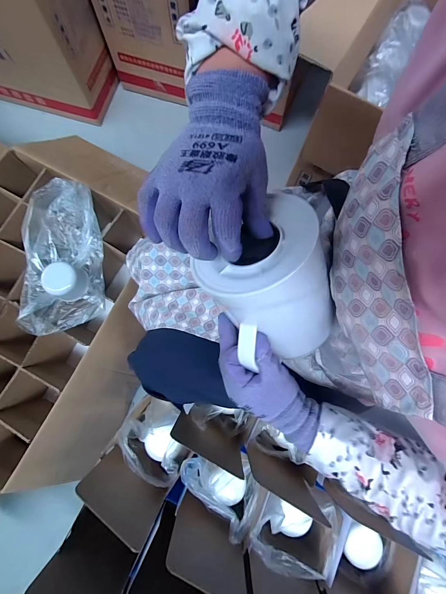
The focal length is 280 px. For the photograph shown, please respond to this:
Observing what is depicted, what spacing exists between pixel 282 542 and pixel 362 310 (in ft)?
1.710

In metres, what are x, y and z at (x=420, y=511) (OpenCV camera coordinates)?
(0.186, 0.202, 0.266)

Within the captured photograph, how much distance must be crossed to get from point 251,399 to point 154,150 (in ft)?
3.457

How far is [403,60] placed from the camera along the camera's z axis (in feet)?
2.460

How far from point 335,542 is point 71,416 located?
60.3 cm

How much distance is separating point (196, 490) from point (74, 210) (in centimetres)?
67.2

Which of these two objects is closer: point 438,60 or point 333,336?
point 438,60

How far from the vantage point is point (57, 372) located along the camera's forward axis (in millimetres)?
713

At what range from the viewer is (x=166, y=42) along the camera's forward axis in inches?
32.57

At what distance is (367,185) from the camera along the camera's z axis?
0.245 meters

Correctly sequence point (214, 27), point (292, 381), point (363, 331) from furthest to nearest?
point (292, 381) → point (363, 331) → point (214, 27)

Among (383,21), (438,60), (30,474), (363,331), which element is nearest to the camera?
(438,60)

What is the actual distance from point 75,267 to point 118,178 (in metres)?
0.305

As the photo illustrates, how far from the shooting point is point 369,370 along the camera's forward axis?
0.265 m

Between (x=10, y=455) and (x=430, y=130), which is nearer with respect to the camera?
(x=430, y=130)

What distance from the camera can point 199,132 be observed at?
0.734 feet

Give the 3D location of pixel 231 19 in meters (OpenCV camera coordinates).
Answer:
(0.006, -0.194, 0.197)

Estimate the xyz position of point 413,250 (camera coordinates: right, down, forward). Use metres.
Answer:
(0.145, -0.035, 0.214)

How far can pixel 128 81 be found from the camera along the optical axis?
1.007 metres

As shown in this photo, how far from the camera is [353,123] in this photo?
1.377 ft

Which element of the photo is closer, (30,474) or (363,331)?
(363,331)

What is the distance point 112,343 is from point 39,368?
183 mm

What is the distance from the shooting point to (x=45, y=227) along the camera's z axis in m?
0.686
